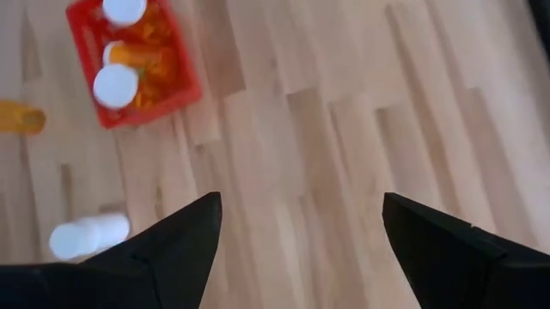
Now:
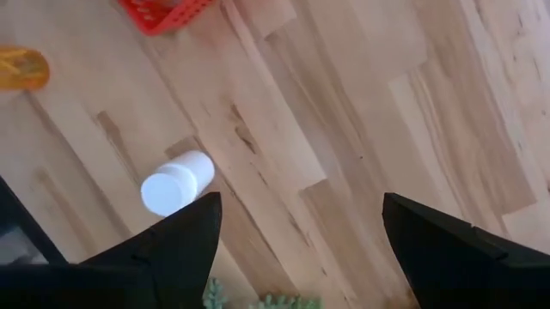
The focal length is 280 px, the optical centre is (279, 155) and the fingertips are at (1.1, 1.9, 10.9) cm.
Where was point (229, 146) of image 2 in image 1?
[145, 216]
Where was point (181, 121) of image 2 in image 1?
[118, 188]
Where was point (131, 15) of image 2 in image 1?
[99, 114]
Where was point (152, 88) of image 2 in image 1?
[108, 158]
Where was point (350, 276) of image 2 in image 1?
out of view
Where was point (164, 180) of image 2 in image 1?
[73, 232]
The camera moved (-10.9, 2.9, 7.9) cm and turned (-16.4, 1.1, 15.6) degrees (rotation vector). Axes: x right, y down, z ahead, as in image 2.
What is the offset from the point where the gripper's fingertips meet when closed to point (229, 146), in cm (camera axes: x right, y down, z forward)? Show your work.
In image 1: (145, 216)
Lens distortion: small
Corrected for the turn = (145, 216) rotated by (16.4, -1.1, -15.6) degrees = (154, 169)
Shift in x = 154 - 229 = -75 px
Pixels from centre = 154 - 279 = -125 px
Depth = (focal length · move right - pixels from centre · move ahead) / shift = (280 · (-10.9) - (-125) · 7.9) / (-75) = (-3052 - (-987.5)) / (-75) = -2064.5 / (-75) = 27.5 cm
Right of the camera = (x - centre x) · depth / focal length = (229 - 279) · 27.5 / 280 = -4.9 cm
Down from the camera = (y - centre y) · depth / focal length = (146 - 155) · 27.5 / 280 = -0.9 cm
Offset = (right, down, depth) - fingertips = (-4.9, -0.9, 27.5) - (1.1, 1.9, 10.9) = (-6.0, -2.8, 16.6) cm
Is that point where the fingertips would close? no
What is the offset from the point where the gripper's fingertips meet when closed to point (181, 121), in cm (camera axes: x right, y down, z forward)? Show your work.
In image 1: (118, 188)
Lens distortion: small
Corrected for the turn = (118, 188) rotated by (16.4, -1.1, -15.6) degrees = (117, 151)
Shift in x = 117 - 181 = -64 px
Pixels from centre = 117 - 279 = -162 px
Depth = (focal length · move right - pixels from centre · move ahead) / shift = (280 · (-10.9) - (-162) · 7.9) / (-64) = (-3052 - (-1279.8)) / (-64) = -1772.2 / (-64) = 27.7 cm
Right of the camera = (x - centre x) · depth / focal length = (181 - 279) · 27.7 / 280 = -9.7 cm
Down from the camera = (y - centre y) · depth / focal length = (121 - 155) · 27.7 / 280 = -3.4 cm
Offset = (right, down, depth) - fingertips = (-9.7, -3.4, 27.7) - (1.1, 1.9, 10.9) = (-10.8, -5.3, 16.8) cm
Is that point where the fingertips would close? no
